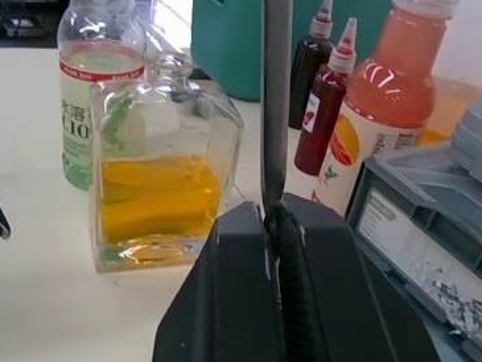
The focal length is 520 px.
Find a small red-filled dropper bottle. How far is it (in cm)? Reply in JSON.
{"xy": [330, 79], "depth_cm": 45.0}
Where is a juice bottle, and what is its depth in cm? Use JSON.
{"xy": [390, 99], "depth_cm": 35.4}
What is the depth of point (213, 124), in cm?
31.7
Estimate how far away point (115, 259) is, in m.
0.348
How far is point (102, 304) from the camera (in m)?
0.328
